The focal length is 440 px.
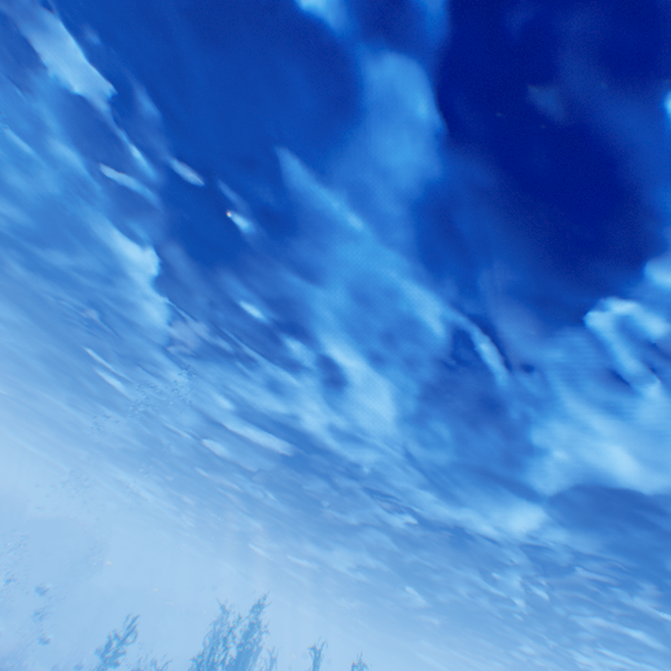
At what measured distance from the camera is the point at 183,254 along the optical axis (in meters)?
10.4

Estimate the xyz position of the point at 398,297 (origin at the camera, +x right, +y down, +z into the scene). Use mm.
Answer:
(1229, -710, 8515)

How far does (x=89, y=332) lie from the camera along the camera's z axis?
51.9 ft

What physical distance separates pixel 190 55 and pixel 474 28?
163 inches

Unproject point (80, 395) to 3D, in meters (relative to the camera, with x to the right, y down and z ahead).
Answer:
(-12.55, 3.06, 21.91)

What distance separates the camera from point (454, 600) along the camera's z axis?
71.0ft

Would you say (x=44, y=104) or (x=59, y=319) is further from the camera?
(x=59, y=319)

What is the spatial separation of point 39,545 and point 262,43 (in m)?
46.6

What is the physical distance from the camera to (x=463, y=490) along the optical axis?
42.5 ft

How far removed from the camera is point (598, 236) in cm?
615

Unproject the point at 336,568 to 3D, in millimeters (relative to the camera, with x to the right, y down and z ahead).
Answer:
(102, 14921, 26954)

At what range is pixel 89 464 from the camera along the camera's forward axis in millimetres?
34479

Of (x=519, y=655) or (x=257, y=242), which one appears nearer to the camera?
(x=257, y=242)

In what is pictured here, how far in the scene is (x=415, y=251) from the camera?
763cm

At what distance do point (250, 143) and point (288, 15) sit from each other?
2001 mm

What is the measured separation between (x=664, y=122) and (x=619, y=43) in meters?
1.02

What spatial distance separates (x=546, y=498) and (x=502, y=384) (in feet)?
15.3

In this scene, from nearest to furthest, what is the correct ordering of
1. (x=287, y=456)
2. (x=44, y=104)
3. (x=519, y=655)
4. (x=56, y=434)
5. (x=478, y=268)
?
(x=478, y=268) < (x=44, y=104) < (x=287, y=456) < (x=519, y=655) < (x=56, y=434)

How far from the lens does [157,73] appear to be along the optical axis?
7.36m

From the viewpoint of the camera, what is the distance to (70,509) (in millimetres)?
70710

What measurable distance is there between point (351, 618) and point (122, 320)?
1471 inches

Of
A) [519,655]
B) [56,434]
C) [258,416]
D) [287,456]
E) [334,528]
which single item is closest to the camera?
[258,416]

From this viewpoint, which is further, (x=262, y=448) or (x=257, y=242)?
(x=262, y=448)
